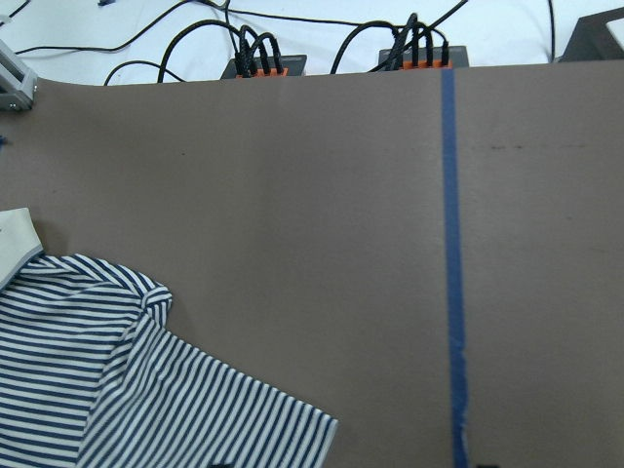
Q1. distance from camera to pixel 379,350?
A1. 28.8 centimeters

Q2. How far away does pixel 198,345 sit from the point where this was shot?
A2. 30.9 centimeters

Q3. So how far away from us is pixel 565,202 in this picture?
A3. 30.8 centimeters

